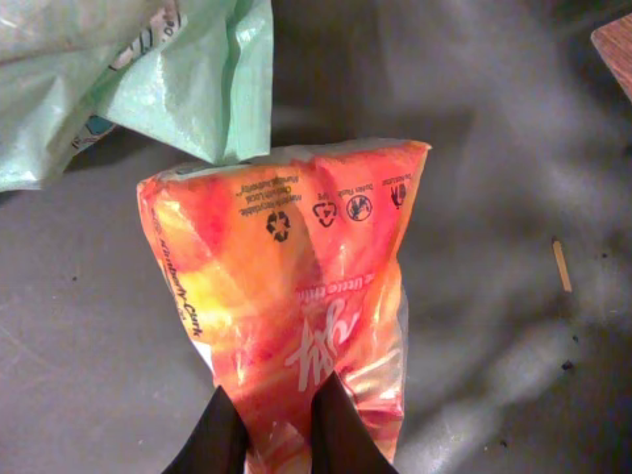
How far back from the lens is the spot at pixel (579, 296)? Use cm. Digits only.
11.6
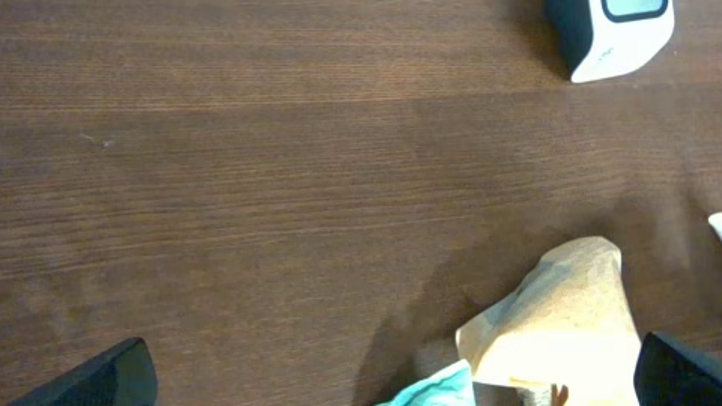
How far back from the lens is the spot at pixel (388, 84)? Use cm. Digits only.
40.4
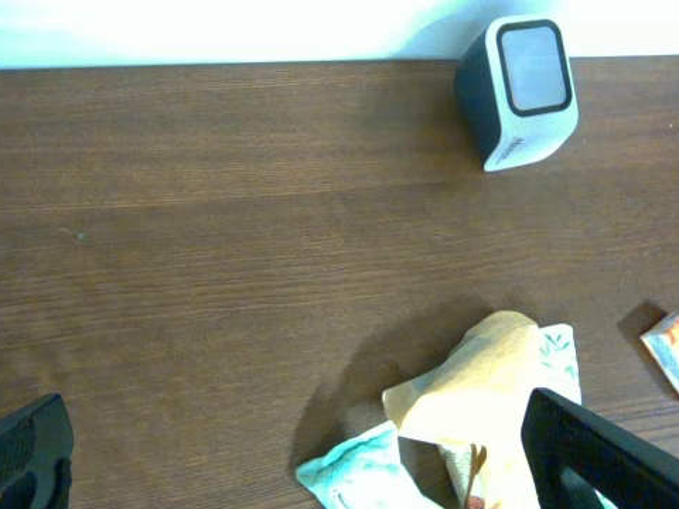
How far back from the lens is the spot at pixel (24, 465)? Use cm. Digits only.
7.6
